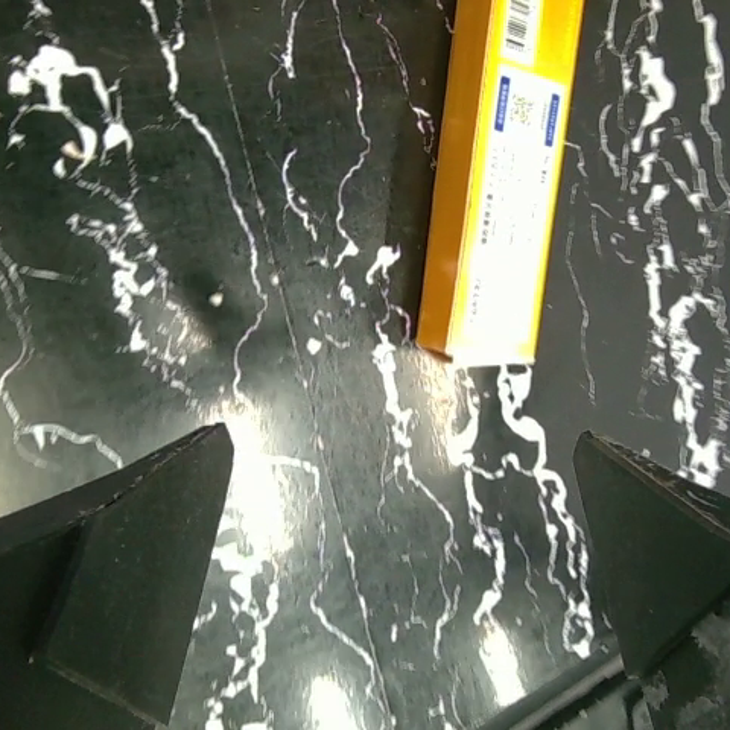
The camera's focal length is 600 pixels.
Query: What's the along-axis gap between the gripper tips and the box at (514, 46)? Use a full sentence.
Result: Along the tool axis, the box at (514, 46) sits beyond the tool tip by 19.6 centimeters.
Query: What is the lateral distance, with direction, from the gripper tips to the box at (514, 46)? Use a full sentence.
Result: The left/right gap between the gripper fingers and the box at (514, 46) measures 4.5 centimeters to the right.
